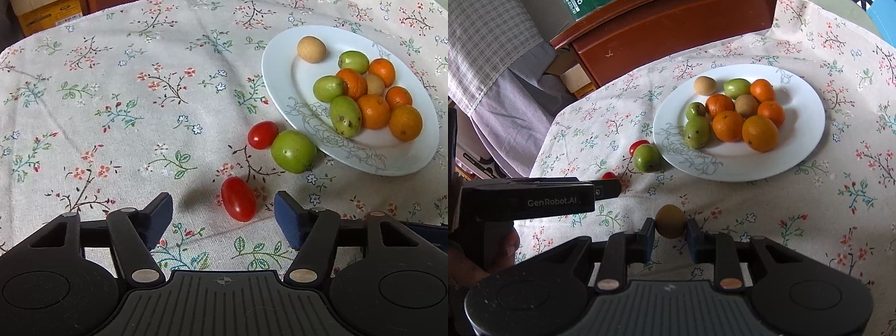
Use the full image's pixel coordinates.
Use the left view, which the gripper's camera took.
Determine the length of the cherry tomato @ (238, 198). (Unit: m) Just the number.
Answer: 0.031
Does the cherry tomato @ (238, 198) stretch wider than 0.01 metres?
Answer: yes
